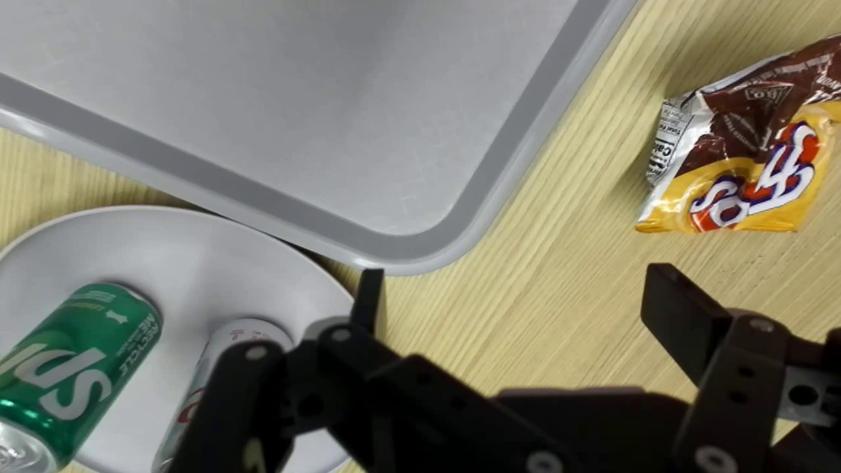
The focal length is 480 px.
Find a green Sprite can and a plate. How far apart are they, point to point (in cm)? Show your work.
Green Sprite can: pixel (68, 368), depth: about 24.2 cm
Plate: pixel (217, 273), depth: about 30.1 cm
Gap in the image plane: about 6.6 cm
Depth gap = 30.1 - 24.2 = 5.9 cm
Distance = sqrt(gap in the image plane^2 + depth gap^2) = sqrt(6.6^2 + 5.9^2) = 8.9 cm
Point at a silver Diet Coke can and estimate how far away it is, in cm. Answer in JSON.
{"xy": [240, 330], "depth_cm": 30.1}
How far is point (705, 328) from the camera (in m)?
0.123
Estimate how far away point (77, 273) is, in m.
0.296
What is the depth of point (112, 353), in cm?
26.4
